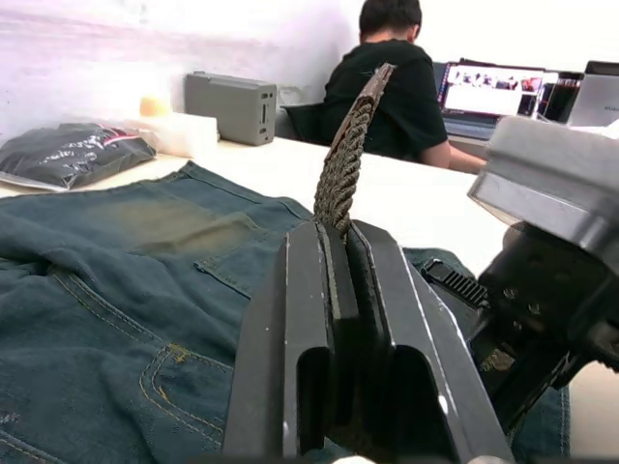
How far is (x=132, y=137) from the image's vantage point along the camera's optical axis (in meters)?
0.597

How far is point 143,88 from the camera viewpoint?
708 millimetres

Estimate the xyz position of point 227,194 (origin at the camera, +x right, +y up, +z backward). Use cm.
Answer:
(-10.3, 4.7, -49.5)

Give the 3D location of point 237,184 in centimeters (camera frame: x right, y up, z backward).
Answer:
(-9.6, 6.4, -52.4)

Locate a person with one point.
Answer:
[411, 101]

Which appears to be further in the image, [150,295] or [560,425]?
[150,295]

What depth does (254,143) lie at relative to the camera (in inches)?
29.96

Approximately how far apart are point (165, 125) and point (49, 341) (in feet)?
1.634

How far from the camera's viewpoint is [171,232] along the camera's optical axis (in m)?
0.382

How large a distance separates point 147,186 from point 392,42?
857mm

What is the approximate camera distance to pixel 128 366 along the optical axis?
21.6 centimetres

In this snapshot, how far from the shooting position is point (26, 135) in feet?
1.732

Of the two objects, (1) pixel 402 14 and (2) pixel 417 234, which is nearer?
(2) pixel 417 234

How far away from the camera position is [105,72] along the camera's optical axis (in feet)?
2.090

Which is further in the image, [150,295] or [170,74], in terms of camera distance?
[170,74]

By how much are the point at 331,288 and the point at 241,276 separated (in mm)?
261

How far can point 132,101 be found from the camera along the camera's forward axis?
69.4 cm

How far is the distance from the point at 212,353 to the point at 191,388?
0.095ft

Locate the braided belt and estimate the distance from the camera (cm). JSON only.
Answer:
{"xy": [343, 165], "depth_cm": 9.1}
